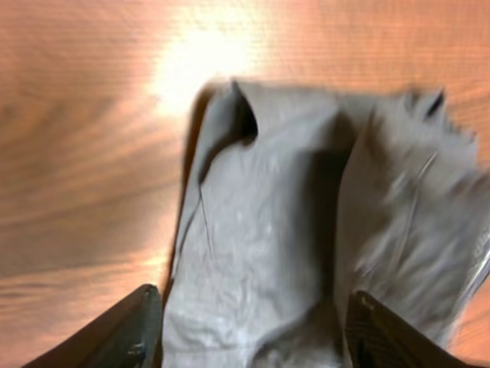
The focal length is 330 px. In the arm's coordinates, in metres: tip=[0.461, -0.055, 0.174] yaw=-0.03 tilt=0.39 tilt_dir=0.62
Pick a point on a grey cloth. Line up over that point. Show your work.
Grey cloth: pixel (343, 202)
Going straight down, the gripper lands at: (183, 178)
Gap right in the picture ≈ 0.127 m
Gap up in the picture ≈ -0.020 m
Picture right, in the arm's axes = (cos(yaw), sin(yaw)) = (cos(-0.03), sin(-0.03)) = (1.000, -0.030)
Picture up, in the arm's axes = (-sin(yaw), cos(yaw)) = (0.030, 1.000)
Move = gap right × picture right + gap up × picture up = 0.127 × (1.000, -0.030) + (-0.020) × (0.030, 1.000) = (0.126, -0.024) m
Target = tip + move = (0.461, -0.055) + (0.126, -0.024) = (0.587, -0.079) m
Length of the move = √(0.126² + (-0.024)²) = 0.128 m
Lined up already (within 0.02 m)? 0.128 ≥ 0.02, so no
